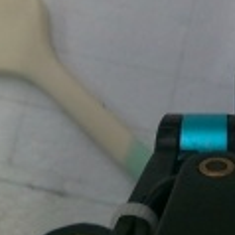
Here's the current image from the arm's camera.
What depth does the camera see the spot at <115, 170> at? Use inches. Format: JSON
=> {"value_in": 5.7}
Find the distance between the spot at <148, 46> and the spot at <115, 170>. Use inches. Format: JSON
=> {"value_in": 1.7}
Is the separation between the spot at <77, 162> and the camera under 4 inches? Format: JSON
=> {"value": false}
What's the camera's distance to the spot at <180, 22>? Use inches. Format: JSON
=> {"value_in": 5.6}
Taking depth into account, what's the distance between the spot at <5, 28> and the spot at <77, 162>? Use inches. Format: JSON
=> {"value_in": 2.0}
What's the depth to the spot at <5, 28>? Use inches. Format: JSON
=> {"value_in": 6.1}
